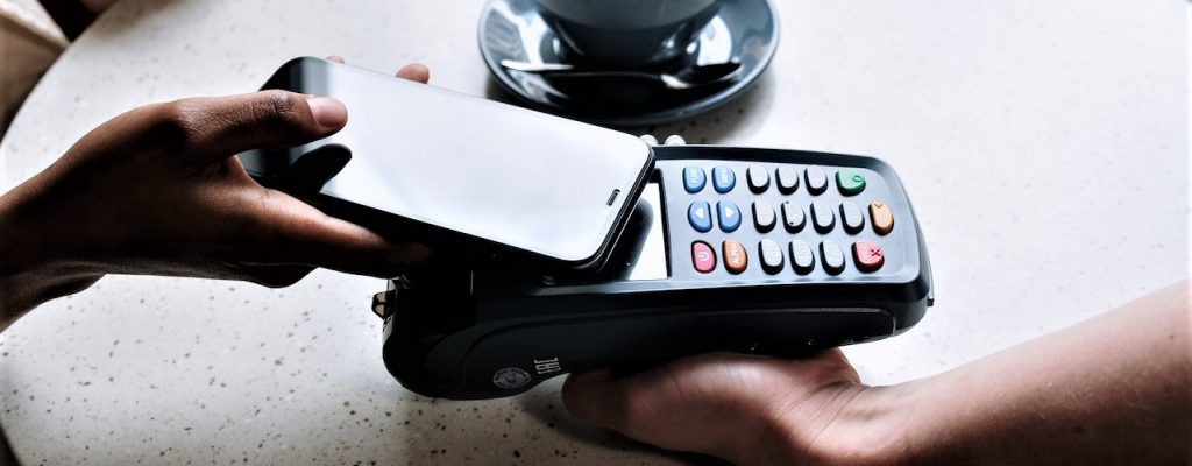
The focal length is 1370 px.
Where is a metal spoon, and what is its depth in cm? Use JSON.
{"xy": [665, 79], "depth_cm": 58.5}
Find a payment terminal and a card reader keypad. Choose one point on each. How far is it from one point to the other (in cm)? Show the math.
Payment terminal: pixel (679, 279), depth ≈ 46.1 cm
Card reader keypad: pixel (783, 219), depth ≈ 48.1 cm
Gap across the image ≈ 4.3 cm
Depth gap = 48.1 - 46.1 = 2.0 cm
Total distance = √(gap across the image² + depth gap²) = √(4.3² + 2.0²) = 4.7 cm
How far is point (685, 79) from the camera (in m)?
0.586
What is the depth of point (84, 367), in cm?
51.1
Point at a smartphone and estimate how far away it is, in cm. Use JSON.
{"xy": [459, 168], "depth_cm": 47.3}
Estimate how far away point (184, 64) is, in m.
0.621
